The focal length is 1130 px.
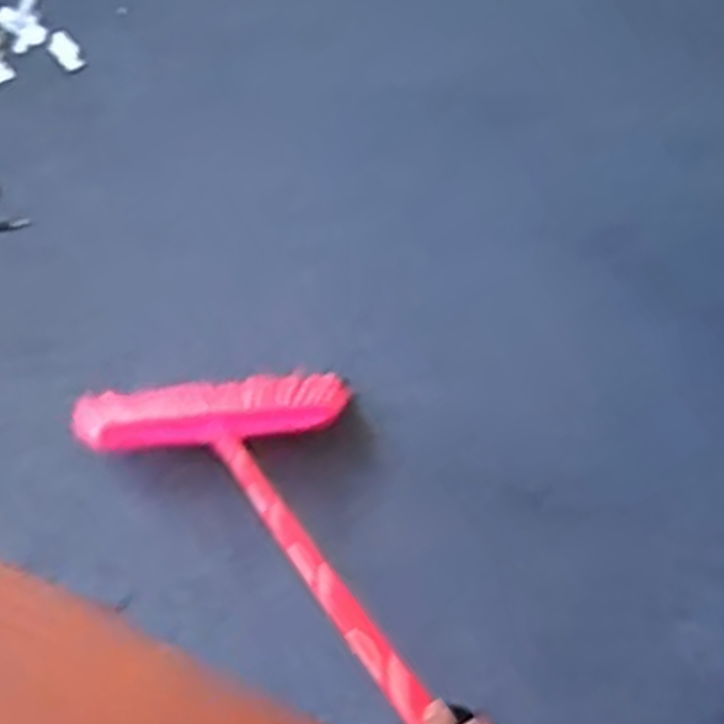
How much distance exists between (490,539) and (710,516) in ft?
0.910

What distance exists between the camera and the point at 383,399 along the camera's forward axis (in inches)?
57.95

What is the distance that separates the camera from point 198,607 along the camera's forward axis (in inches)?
54.39

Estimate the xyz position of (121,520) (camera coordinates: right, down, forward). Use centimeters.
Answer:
(-30.1, 19.9, 140.7)

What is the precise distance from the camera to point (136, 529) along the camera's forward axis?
55.28 inches

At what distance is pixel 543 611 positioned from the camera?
1.455m

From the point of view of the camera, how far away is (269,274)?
1466 millimetres

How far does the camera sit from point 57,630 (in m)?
1.368

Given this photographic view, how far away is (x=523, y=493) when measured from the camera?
4.819 ft

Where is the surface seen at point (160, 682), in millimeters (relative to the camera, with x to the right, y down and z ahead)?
(-242, 385, 1353)

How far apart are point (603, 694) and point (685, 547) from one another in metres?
0.211

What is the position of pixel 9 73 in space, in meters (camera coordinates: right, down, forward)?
(-0.481, -0.393, 1.512)

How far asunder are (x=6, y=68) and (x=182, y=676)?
840mm

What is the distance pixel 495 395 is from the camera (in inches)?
58.06

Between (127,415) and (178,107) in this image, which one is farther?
(178,107)

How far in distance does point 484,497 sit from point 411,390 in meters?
0.165

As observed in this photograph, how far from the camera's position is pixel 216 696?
1344 mm

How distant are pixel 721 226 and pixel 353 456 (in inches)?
22.53

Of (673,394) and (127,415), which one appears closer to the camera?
(127,415)

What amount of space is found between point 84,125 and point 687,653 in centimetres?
103.0
